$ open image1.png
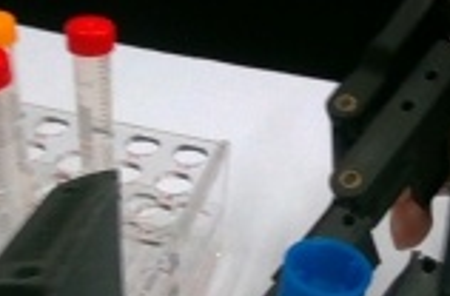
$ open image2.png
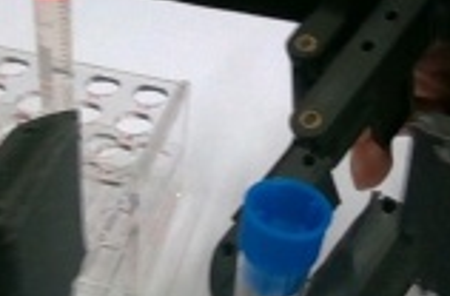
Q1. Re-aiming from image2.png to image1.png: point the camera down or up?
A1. Up.

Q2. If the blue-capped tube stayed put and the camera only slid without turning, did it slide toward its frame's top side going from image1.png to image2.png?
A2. No.

